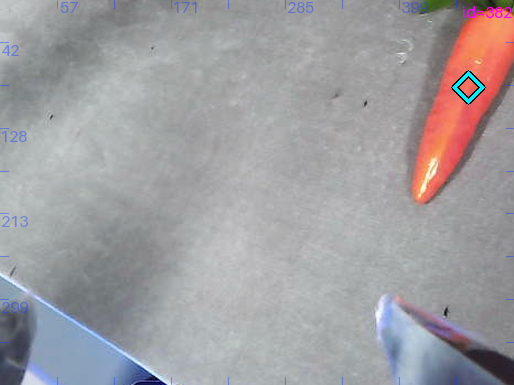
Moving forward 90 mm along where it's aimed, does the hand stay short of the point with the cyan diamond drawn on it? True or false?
True
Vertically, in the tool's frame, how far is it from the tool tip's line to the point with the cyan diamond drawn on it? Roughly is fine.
Target offset 31 mm up.
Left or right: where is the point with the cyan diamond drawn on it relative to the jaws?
Looks like right.
